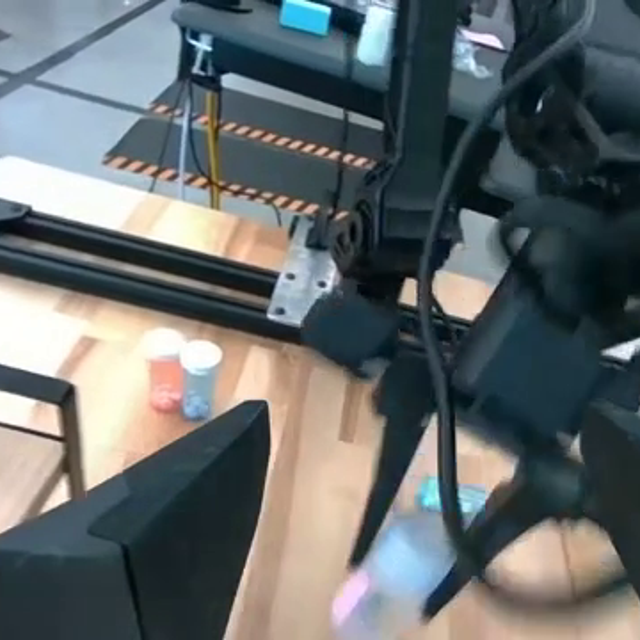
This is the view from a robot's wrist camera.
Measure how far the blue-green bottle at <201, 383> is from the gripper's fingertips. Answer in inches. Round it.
13
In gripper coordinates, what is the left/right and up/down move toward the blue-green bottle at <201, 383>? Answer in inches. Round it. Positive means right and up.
(-5, -5)
